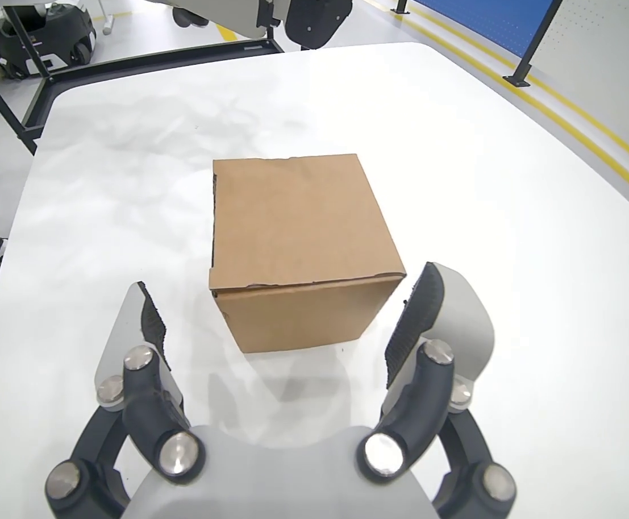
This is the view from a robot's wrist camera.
Input: Which is closer to the camera if you compare the carton at pixel column 296, row 221 and the point at column 220, row 345? Return JSON.
Output: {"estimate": "carton at pixel column 296, row 221"}
Input: the point at column 594, row 295 further from lens than the point at column 539, row 186
Return JSON.
Output: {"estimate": false}
Input: Depth reading at the point at column 272, row 265, in cm? Return JSON.
Output: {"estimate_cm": 11.4}
Input: Of the point at column 411, row 28 and the point at column 7, row 62, which sits deeper in the scene? Return JSON.
Output: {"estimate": "point at column 411, row 28"}
Input: I'd like to know the distance between the carton at pixel column 296, row 221 and the point at column 411, row 28. In cm, please. Return JSON.
Output: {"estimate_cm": 303.1}
Input: Range to the point at column 301, row 277, in cm? Return JSON.
Output: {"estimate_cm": 11.3}
